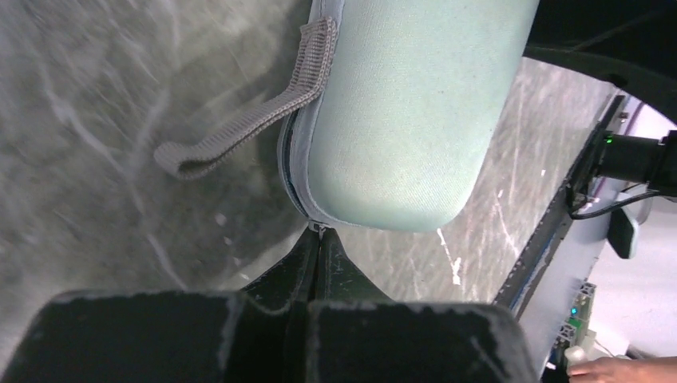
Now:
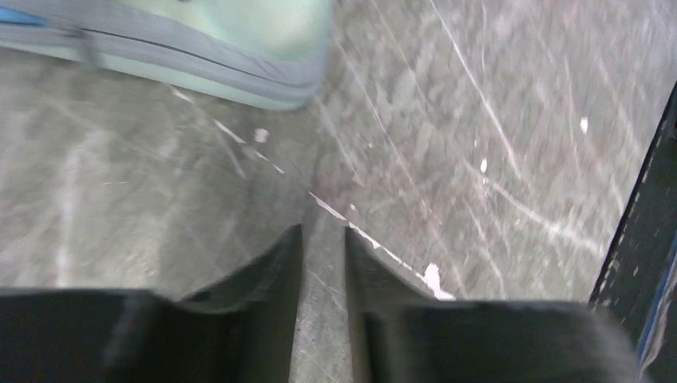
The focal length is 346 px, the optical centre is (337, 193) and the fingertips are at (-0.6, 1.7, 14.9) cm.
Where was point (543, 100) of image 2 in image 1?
[536, 152]
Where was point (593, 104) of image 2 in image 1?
[550, 160]
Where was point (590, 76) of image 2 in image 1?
[556, 140]
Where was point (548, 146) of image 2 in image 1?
[526, 185]
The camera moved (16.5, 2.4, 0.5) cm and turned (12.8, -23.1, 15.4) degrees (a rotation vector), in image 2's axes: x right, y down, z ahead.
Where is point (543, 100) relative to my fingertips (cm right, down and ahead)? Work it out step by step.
Same point in image 1: (536, 152)
Lens distortion: small
Corrected for the turn = (536, 152) rotated by (-12.8, 23.1, -15.4) degrees = (766, 134)
Shift in x = 766 - 543 = 223 px
Pixels from centre = 766 - 337 = 429 px
Depth = (focal length * move right - pixels from centre * move ahead) / shift = (346 * 16.5 - 429 * 0.5) / 223 = (5709 - 214.5) / 223 = 5494.5 / 223 = 24.6 cm
Right of the camera ~ 14.8 cm
Down from the camera ~ -6.8 cm
From the fingertips = (right, down, depth) - fingertips = (14.8, -6.8, 24.6) - (-0.6, 1.7, 14.9) = (15.4, -8.5, 9.7) cm
Between the fingers? no
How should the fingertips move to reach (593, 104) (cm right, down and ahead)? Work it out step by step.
Same point in image 1: (550, 160)
Lens distortion: small
Corrected for the turn = (550, 160) rotated by (-12.8, 23.1, -15.4) degrees = (799, 137)
Shift in x = 799 - 593 = 206 px
Pixels from centre = 799 - 337 = 462 px
Depth = (focal length * move right - pixels from centre * move ahead) / shift = (346 * 16.5 - 462 * 0.5) / 206 = (5709 - 231) / 206 = 5478 / 206 = 26.6 cm
Right of the camera ~ 20.0 cm
Down from the camera ~ -6.9 cm
From the fingertips = (right, down, depth) - fingertips = (20.0, -6.9, 26.6) - (-0.6, 1.7, 14.9) = (20.6, -8.6, 11.7) cm
Between the fingers? no
